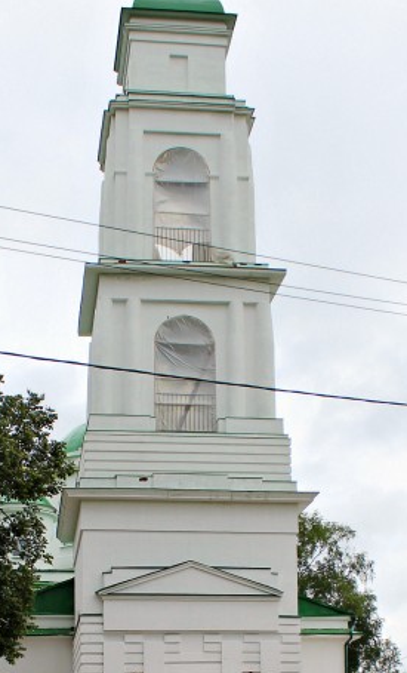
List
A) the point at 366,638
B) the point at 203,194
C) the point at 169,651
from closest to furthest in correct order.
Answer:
the point at 169,651, the point at 203,194, the point at 366,638

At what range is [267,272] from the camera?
36.7 metres

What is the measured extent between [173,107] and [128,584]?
14080 millimetres

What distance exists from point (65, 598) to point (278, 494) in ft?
24.9

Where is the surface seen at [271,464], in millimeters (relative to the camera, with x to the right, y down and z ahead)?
(1792, 3366, 34742)

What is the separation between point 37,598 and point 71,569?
537 inches

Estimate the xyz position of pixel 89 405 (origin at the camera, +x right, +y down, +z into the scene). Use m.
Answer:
(-3.12, 1.88, 36.13)

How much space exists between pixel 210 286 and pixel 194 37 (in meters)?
7.79

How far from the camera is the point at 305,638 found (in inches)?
1478

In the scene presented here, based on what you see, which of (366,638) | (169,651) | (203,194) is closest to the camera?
(169,651)

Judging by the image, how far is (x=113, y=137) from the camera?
38810 mm

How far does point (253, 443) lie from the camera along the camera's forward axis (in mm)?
34948

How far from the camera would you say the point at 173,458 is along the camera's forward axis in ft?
113

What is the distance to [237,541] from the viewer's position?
33884mm

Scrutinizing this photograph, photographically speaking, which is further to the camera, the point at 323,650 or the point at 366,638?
the point at 366,638

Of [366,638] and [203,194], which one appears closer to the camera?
[203,194]

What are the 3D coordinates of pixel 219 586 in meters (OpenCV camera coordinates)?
(0.41, 6.24, 32.84)

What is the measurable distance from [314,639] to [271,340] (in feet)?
28.7

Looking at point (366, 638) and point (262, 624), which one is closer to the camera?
point (262, 624)

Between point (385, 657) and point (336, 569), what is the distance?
278 inches

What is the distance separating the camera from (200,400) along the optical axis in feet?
119

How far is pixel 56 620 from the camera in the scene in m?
36.7

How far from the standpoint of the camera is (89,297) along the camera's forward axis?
125ft
